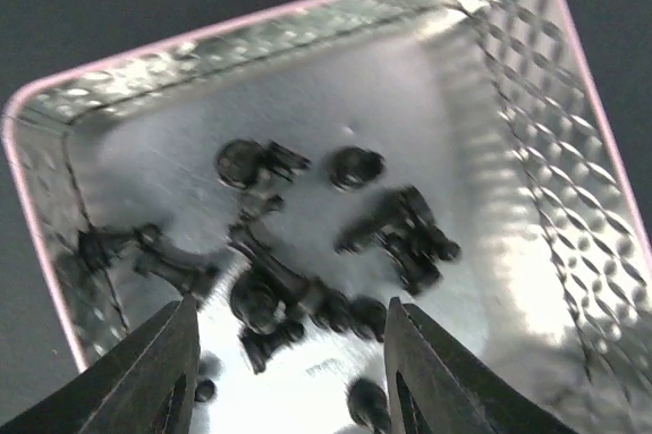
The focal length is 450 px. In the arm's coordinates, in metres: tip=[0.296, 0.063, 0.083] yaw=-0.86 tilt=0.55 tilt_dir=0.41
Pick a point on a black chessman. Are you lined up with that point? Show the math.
Black chessman: pixel (260, 346)
Spot straight below the gripper: (262, 279)
Gap right in the picture ≈ 0.000 m
Gap up in the picture ≈ -0.023 m
Picture right, in the arm's axes = (cos(yaw), sin(yaw)) = (cos(-0.86), sin(-0.86)) = (0.652, -0.758)
Picture up, in the arm's axes = (-sin(yaw), cos(yaw)) = (0.758, 0.652)
Move = gap right * picture right + gap up * picture up = 0.000 * (0.652, -0.758) + (-0.023) * (0.758, 0.652) = (-0.017, -0.015) m
New position = tip + move = (0.296, 0.063) + (-0.017, -0.015) = (0.279, 0.048) m
Length of the move = sqrt((-0.017)^2 + (-0.015)^2) = 0.023 m
Lined up (within 0.02 m)? 0.023 >= 0.02, so no
